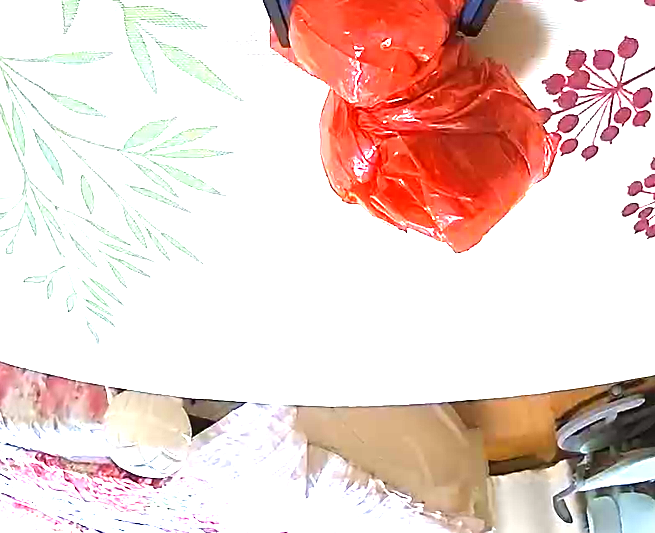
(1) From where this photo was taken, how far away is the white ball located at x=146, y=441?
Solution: about 47.0 centimeters
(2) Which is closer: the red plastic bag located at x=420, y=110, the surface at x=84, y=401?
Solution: the red plastic bag located at x=420, y=110
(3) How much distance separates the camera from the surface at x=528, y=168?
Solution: about 10.3 centimeters
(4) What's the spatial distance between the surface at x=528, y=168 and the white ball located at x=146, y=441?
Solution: about 47.3 centimeters
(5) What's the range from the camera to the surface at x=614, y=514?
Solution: about 181.6 centimeters
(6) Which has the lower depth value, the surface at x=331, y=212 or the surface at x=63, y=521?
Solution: the surface at x=331, y=212
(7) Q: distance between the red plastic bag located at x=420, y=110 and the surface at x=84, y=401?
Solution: about 61.5 centimeters
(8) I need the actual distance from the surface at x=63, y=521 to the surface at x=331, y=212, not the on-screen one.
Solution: about 188.1 centimeters
